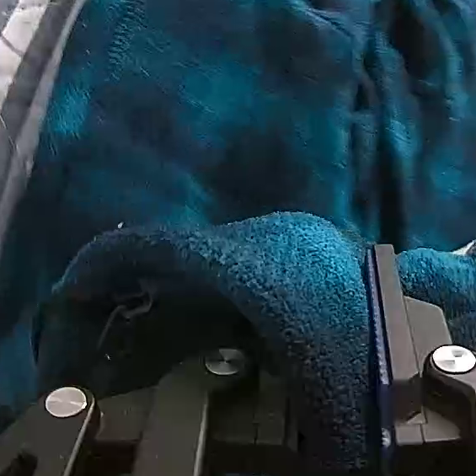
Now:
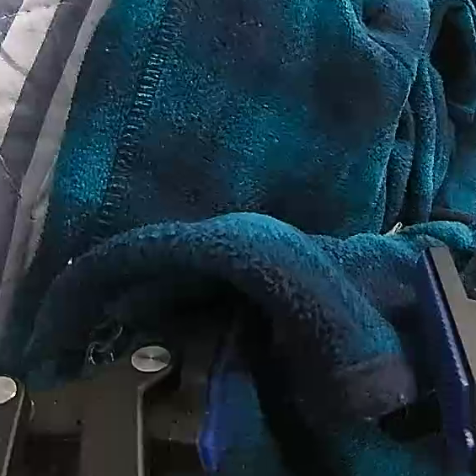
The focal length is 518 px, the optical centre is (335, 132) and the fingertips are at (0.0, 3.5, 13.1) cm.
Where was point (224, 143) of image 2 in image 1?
[185, 99]
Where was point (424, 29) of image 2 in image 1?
[369, 9]
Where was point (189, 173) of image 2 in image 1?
[156, 123]
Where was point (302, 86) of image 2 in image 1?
[251, 51]
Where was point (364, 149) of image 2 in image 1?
[320, 111]
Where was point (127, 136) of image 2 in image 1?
[100, 86]
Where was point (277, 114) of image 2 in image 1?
[231, 75]
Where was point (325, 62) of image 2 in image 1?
[270, 31]
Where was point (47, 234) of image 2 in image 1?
[34, 178]
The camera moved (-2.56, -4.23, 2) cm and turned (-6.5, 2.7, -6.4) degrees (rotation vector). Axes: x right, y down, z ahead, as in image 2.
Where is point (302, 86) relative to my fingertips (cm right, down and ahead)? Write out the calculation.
Same point in image 1: (251, 51)
Lens distortion: small
Corrected for the turn = (251, 51) rotated by (6.5, -2.7, 6.4) degrees = (237, -22)
Shift in y = -22 - 86 = -108 px
Pixels from centre = -22 - 132 = -154 px
Depth = (focal length * move down - pixels from centre * move ahead) / shift = (518 * (-4.23) - (-154) * 2) / (-108) = (-2191.14 - (-308)) / (-108) = -1883.14 / (-108) = 17.4 cm
Right of the camera = (x - centre x) * depth / focal length = (302 - 335) * 17.4 / 518 = -1.1 cm
Down from the camera = (y - centre y) * depth / focal length = (86 - 132) * 17.4 / 518 = -1.5 cm
Offset = (right, down, depth) - fingertips = (-1.1, -1.5, 17.4) - (0.0, 3.5, 13.1) = (-1.1, -5.0, 4.3) cm
Between the fingers? no
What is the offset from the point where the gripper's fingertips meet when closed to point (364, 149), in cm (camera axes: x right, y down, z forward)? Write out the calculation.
Same point in image 1: (320, 111)
Lens distortion: small
Corrected for the turn = (320, 111) rotated by (6.5, -2.7, 6.4) degrees = (301, 49)
Shift in y = 49 - 149 = -100 px
Pixels from centre = 49 - 132 = -83 px
Depth = (focal length * move down - pixels from centre * move ahead) / shift = (518 * (-4.23) - (-83) * 2) / (-100) = (-2191.14 - (-166)) / (-100) = -2025.14 / (-100) = 20.3 cm
Right of the camera = (x - centre x) * depth / focal length = (364 - 335) * 20.3 / 518 = 1.1 cm
Down from the camera = (y - centre y) * depth / focal length = (149 - 132) * 20.3 / 518 = 0.7 cm
Offset = (right, down, depth) - fingertips = (1.1, 0.7, 20.3) - (0.0, 3.5, 13.1) = (1.1, -2.8, 7.2) cm
Between the fingers? no
